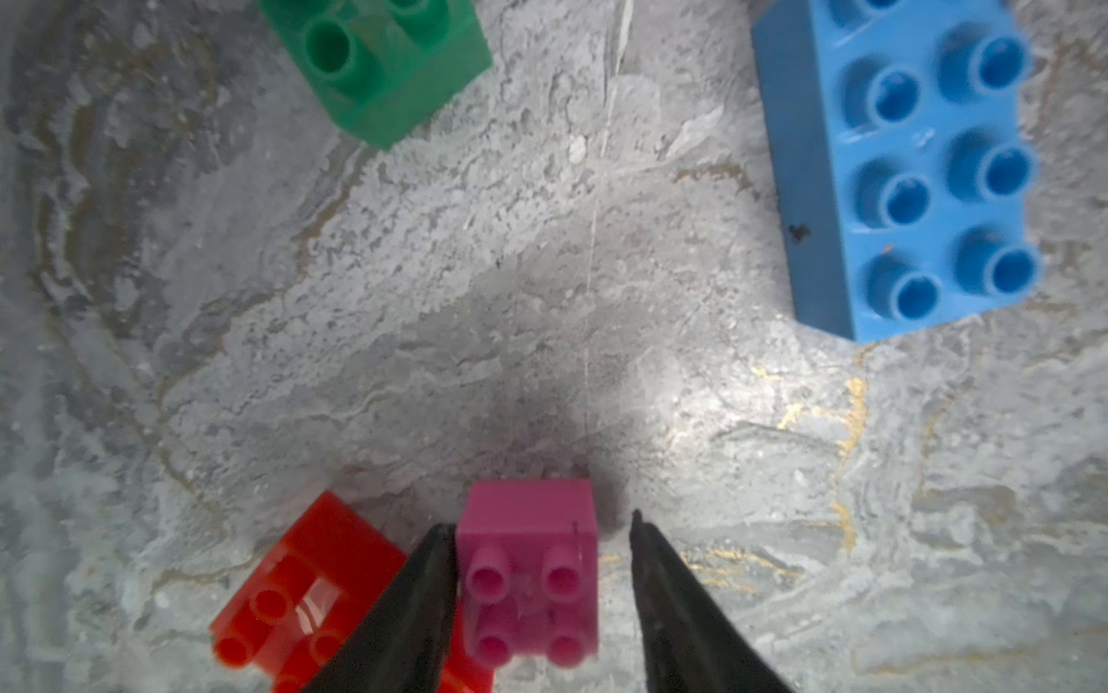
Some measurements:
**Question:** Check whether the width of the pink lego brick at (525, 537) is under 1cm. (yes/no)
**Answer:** no

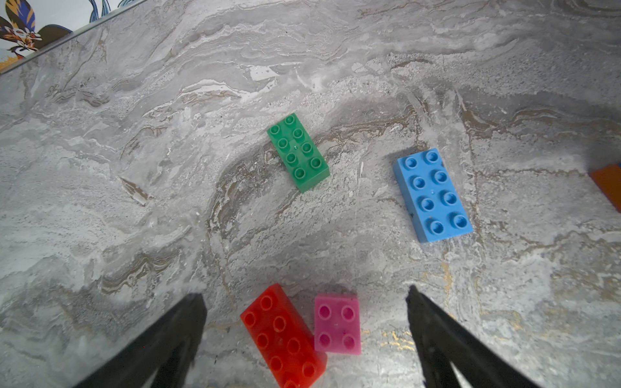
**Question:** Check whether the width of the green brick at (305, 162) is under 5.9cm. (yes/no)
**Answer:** yes

